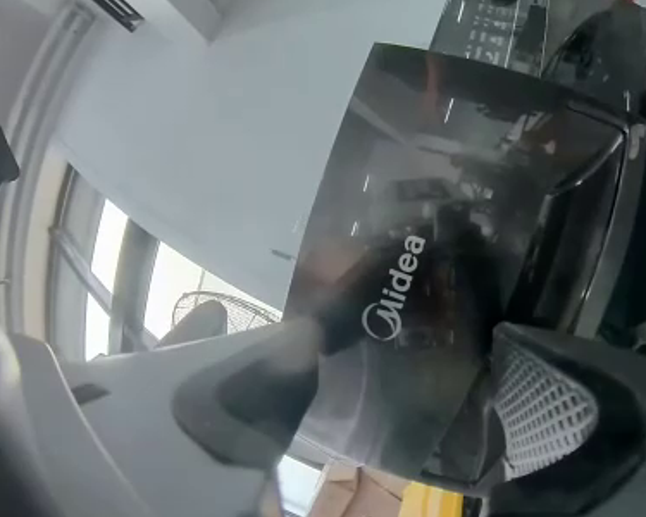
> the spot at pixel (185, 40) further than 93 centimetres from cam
yes
